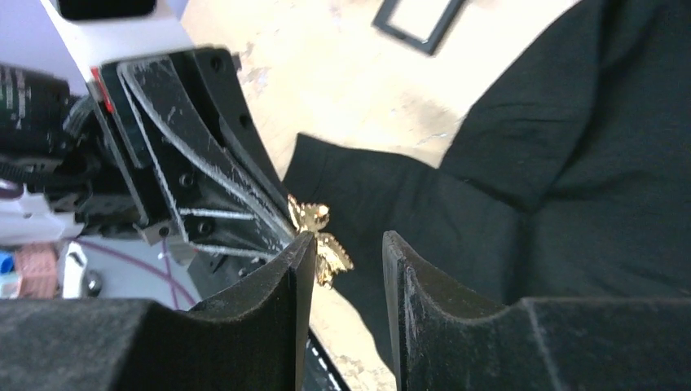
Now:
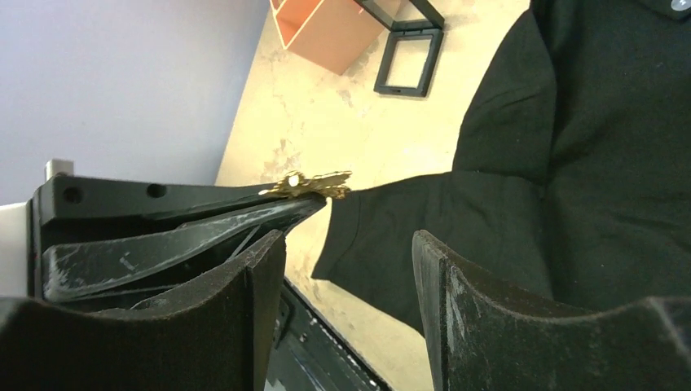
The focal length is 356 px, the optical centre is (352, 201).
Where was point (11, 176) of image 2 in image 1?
out of view
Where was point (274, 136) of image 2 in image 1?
[240, 34]
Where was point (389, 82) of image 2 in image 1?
[393, 19]
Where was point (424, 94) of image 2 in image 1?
[432, 52]
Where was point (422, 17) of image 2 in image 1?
out of view
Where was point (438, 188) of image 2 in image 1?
[417, 180]
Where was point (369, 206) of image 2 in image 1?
[337, 164]
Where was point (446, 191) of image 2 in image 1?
[425, 188]
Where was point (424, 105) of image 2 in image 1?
[428, 63]
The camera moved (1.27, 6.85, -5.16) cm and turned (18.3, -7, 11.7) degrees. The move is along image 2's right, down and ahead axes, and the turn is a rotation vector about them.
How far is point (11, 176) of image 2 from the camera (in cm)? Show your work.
Match in image 1: out of view, so can't triangulate
Depth ≈ 52.6 cm
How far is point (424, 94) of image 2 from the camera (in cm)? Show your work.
Match in image 1: (432, 52)
Lens distortion: small
Without the rotation = (432, 52) rotated by (-18.3, 7, -11.7) degrees = (451, 154)
Shift in y = 154 - 94 = 60 px
Pixels from centre = 154 - 201 = -47 px
Depth = (focal length · move down - pixels from centre · move ahead) / shift = (356 · 6.85 - (-47) · (-5.16)) / 60 = (2438.6 - 242.52) / 60 = 2196.08 / 60 = 36.6 cm
